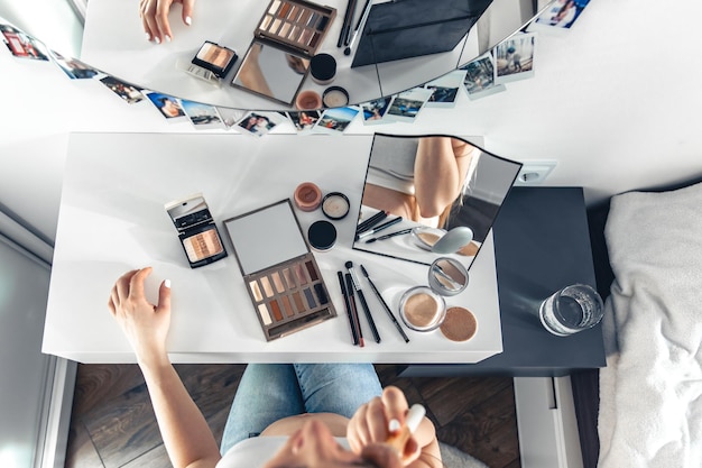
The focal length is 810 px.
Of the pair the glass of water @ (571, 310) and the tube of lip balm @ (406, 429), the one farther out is the glass of water.
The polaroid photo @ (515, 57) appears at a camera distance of 1.2m.
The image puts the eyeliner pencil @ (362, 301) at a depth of 1.3m.
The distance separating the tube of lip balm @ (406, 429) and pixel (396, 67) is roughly 0.5m.
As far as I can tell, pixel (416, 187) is 1.3m from the camera.
